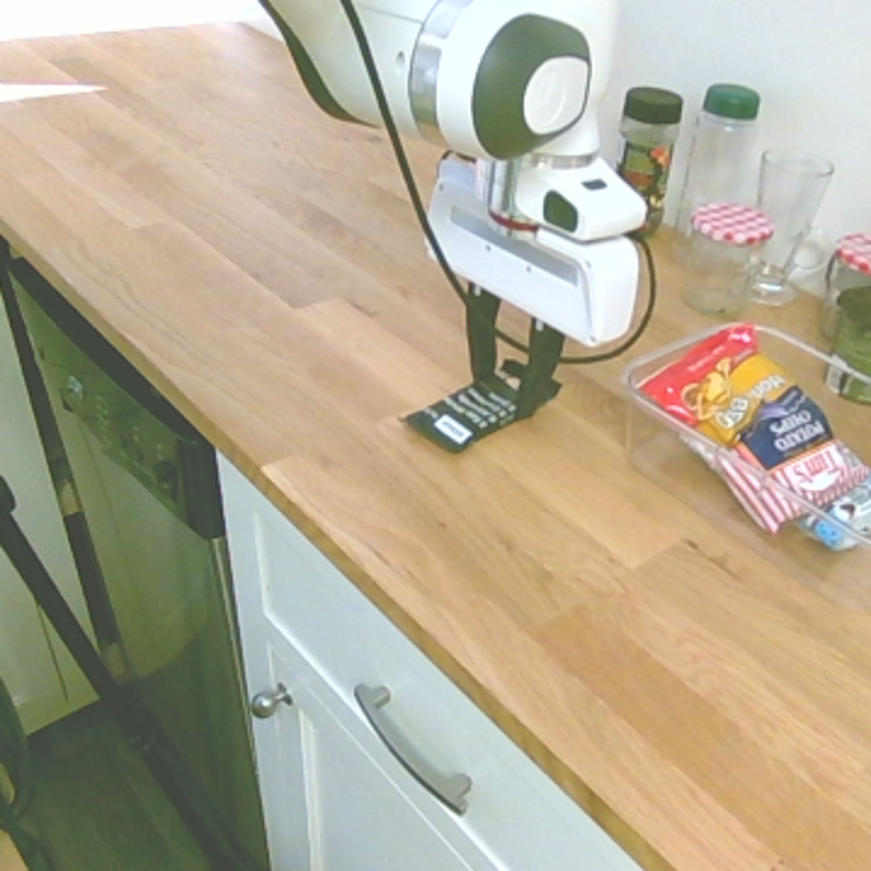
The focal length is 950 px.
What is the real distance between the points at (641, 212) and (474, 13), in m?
0.185
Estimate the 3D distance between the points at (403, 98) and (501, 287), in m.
0.193
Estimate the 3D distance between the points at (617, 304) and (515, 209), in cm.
9.8
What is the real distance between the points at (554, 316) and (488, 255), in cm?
7.9
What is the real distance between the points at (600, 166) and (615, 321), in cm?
11.3
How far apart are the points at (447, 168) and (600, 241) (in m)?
0.178
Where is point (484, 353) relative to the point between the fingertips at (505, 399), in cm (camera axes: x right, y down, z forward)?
-1.8, -3.8, -0.6
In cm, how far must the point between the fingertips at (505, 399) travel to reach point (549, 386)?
5.1
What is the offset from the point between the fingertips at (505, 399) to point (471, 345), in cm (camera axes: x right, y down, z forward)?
-2.8, -4.4, -0.8
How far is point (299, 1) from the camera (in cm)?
53.9
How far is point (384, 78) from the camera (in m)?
0.569
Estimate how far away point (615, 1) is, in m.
0.612
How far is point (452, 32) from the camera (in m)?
0.541
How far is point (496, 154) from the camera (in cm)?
57.3
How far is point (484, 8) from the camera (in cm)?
54.2
